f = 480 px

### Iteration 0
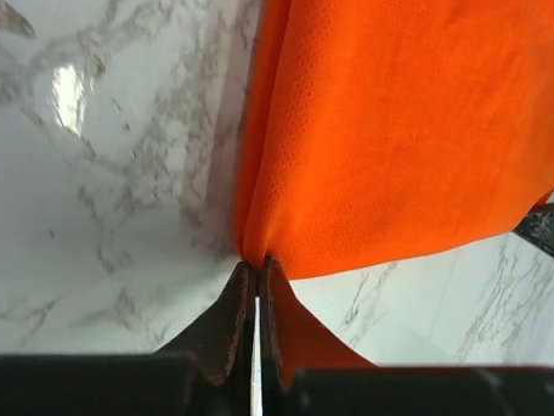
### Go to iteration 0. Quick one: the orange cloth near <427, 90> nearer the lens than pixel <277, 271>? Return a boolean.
false


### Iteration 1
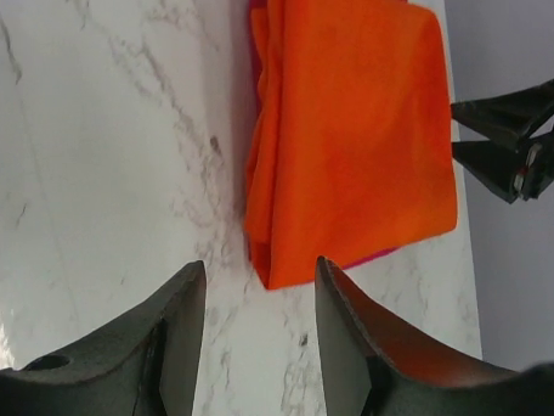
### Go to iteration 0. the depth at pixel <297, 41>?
5.2 inches


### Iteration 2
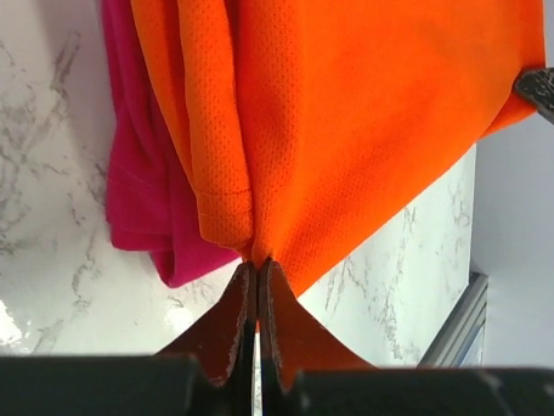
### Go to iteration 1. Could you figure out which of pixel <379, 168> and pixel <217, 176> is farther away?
pixel <379, 168>

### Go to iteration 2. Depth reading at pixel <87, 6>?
5.5 inches

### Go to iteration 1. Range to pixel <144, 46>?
10.4 inches

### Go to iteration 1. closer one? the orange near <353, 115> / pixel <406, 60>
the orange near <353, 115>

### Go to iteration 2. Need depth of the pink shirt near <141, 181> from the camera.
6.1 inches

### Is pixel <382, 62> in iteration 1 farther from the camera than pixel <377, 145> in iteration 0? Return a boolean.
true

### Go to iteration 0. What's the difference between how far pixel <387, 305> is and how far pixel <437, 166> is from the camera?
1.3 inches

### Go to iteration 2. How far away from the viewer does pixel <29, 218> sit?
5.4 inches

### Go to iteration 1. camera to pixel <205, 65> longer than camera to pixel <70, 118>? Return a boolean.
true

